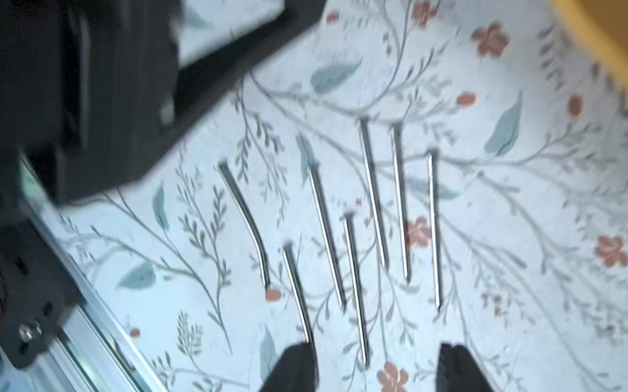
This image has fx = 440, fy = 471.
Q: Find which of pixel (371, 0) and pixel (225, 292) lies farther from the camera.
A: pixel (225, 292)
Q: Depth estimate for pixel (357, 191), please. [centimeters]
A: 23.8 cm
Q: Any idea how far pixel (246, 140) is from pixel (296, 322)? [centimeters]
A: 10.1 cm
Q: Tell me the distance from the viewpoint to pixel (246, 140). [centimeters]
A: 26.6 cm
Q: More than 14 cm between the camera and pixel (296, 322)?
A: yes
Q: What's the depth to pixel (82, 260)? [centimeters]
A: 33.4 cm
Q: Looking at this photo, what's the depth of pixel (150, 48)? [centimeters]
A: 9.3 cm
